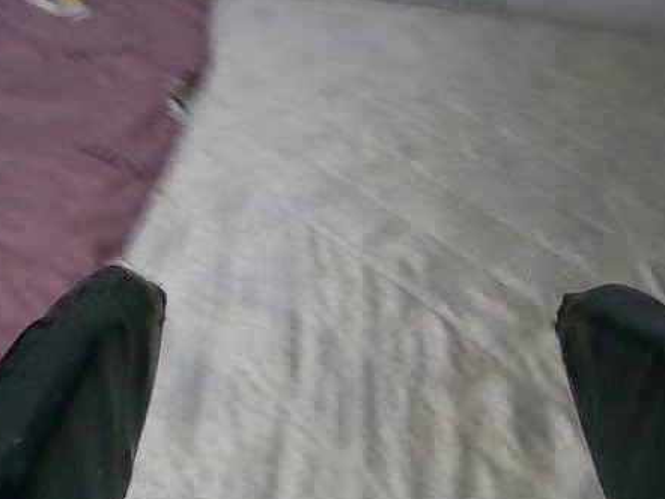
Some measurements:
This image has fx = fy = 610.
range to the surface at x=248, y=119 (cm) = 84.5
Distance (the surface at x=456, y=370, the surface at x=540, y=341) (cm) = 10.1
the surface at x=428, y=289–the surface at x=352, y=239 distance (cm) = 10.2
